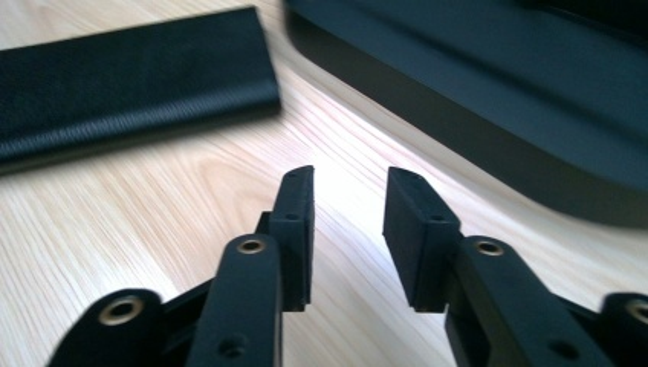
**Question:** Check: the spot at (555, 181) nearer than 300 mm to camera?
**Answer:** yes

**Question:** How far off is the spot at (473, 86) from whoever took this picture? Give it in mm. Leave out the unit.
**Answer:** 194

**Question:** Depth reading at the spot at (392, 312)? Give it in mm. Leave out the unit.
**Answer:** 129

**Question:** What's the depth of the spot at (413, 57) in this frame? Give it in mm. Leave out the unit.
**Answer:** 210

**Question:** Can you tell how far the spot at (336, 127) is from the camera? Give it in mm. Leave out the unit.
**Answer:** 182

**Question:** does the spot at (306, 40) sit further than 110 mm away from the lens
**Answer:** yes

